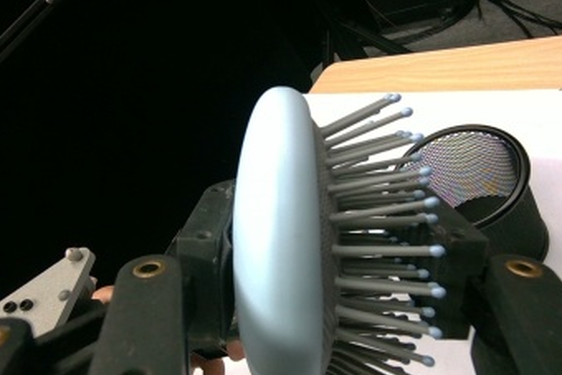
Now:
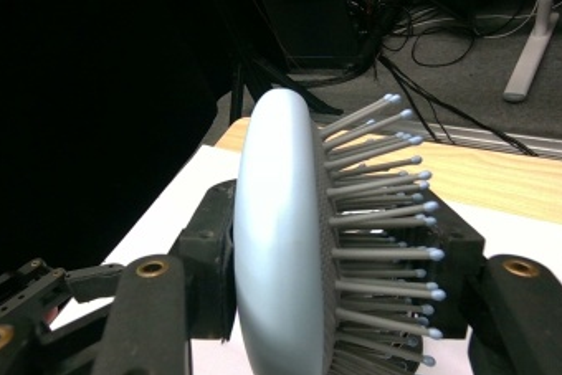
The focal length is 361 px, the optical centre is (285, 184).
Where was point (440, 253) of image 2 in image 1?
on the gripper
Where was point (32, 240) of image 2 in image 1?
[163, 211]
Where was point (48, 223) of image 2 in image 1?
[174, 196]
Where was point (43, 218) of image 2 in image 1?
[170, 192]
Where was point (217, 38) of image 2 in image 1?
[303, 8]
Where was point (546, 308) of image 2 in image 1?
on the gripper
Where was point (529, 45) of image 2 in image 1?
out of view
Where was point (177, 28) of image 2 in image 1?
[264, 4]
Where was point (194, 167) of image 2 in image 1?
hidden
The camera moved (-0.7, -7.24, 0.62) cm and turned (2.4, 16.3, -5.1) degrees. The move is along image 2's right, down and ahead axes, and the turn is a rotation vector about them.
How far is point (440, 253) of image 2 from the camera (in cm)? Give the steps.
Match in image 1: it moves with the camera, so can't triangulate
Depth ≈ 7.6 cm
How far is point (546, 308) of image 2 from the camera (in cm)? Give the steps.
Match in image 1: it moves with the camera, so can't triangulate
Depth ≈ 5.9 cm
